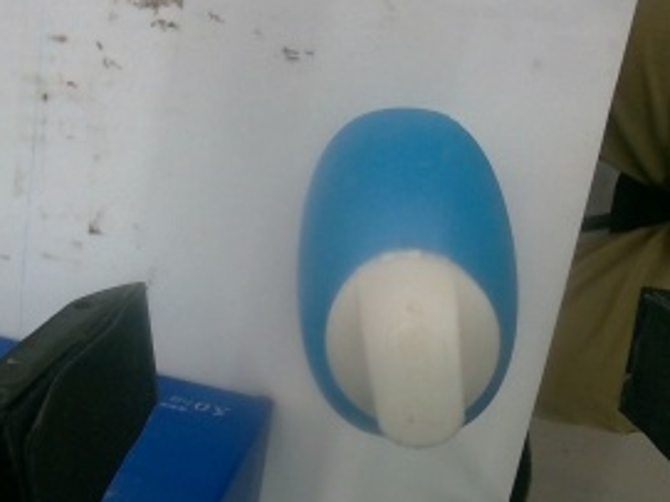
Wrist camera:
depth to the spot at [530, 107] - 276 mm.
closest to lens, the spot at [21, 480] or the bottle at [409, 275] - The spot at [21, 480].
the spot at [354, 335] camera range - 99 mm.
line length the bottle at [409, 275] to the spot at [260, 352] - 217 mm.
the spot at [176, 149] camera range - 294 mm.
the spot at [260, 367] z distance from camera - 303 mm.
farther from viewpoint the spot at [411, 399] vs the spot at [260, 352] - The spot at [260, 352].
